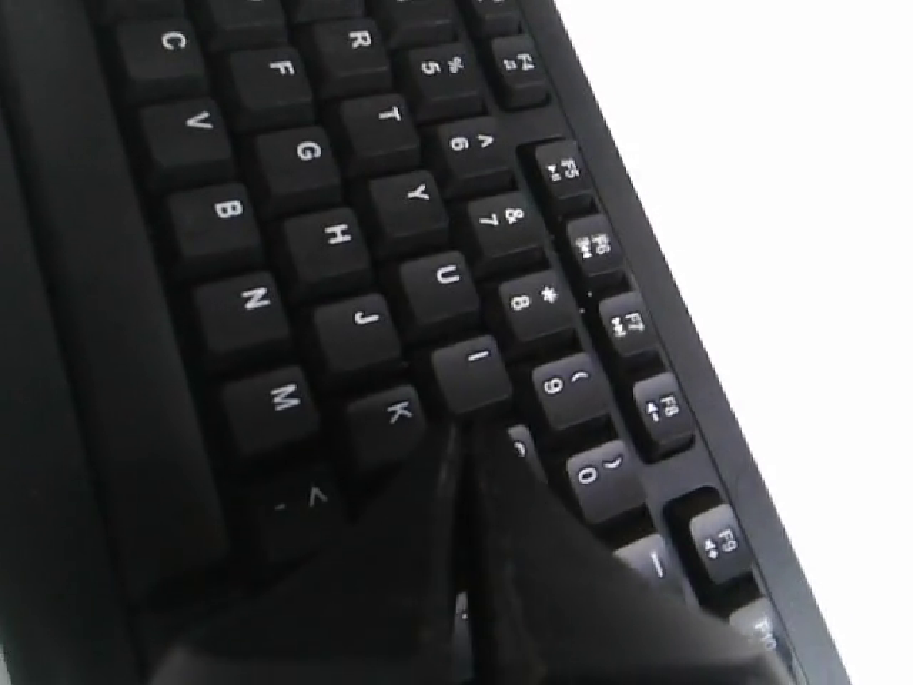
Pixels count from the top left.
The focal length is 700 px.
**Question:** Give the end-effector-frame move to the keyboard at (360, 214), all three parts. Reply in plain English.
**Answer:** Go 2.1 centimeters left, 4.2 centimeters up and 4.3 centimeters forward.

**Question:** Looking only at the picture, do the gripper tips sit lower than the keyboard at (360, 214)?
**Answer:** Yes.

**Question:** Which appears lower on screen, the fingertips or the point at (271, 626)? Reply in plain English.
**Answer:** In the photo, the point at (271, 626) appears lower than the fingertips.

